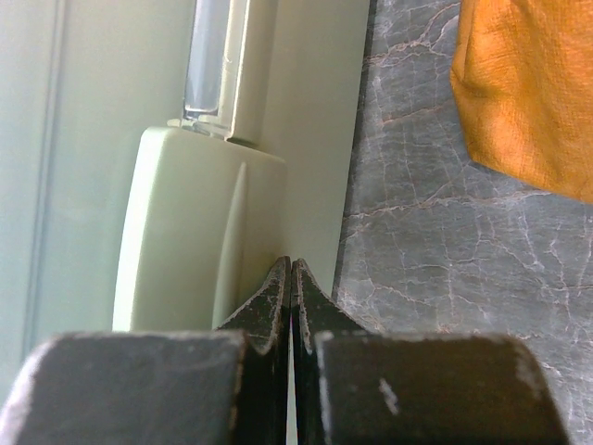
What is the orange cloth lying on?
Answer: The orange cloth is lying on a dark grey surface with pale veins.
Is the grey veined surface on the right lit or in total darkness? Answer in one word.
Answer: Lit
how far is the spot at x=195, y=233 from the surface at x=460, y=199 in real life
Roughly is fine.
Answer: ~13 cm
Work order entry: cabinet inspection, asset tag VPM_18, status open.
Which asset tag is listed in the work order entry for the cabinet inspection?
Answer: The asset tag listed is VPM_18.
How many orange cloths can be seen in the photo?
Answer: There is one orange cloth.
